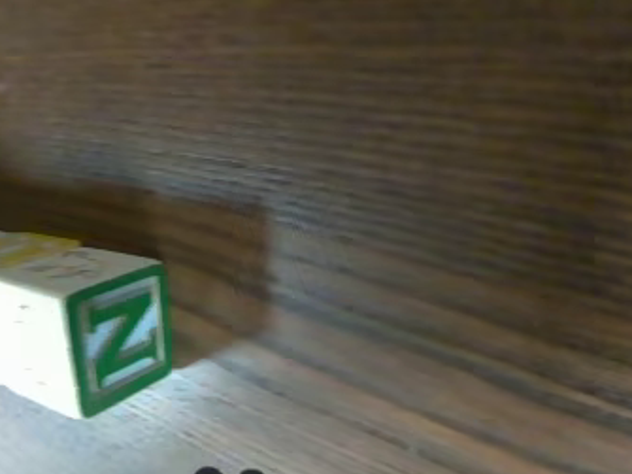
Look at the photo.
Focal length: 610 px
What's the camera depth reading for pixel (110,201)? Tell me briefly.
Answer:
Approximately 14.9 cm.
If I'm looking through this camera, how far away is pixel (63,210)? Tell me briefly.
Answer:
I'd say 16.0 cm.
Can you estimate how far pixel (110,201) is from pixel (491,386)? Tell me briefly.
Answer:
I'd say 9.7 cm.
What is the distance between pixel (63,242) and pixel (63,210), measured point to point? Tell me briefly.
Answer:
I'd say 0.9 cm.
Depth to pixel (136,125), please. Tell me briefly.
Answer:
13.8 cm from the camera.
